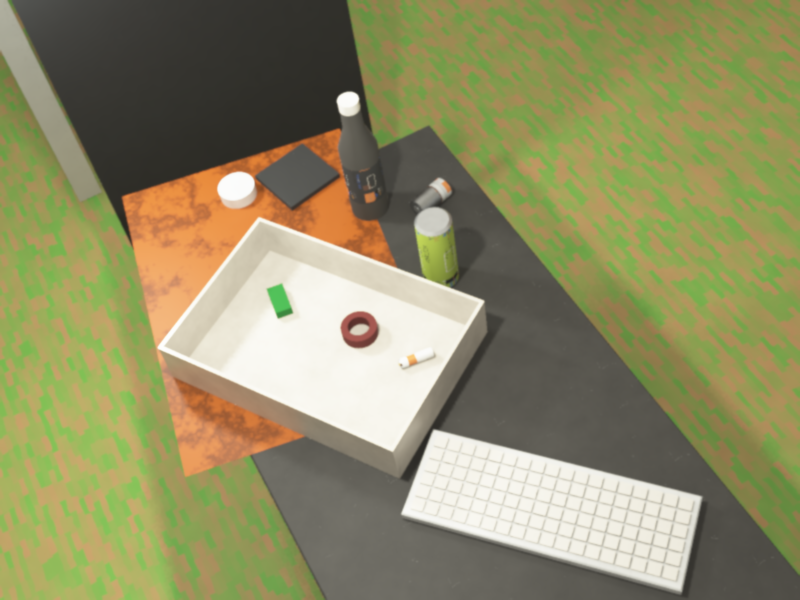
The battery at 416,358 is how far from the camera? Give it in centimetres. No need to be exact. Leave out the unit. 158
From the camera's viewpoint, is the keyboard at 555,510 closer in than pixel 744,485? Yes.
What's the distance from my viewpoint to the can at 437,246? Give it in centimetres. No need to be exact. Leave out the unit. 158
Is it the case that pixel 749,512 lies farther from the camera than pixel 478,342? Yes.
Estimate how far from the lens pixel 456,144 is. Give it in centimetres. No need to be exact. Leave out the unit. 276
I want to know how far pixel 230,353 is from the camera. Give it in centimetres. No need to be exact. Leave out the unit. 164
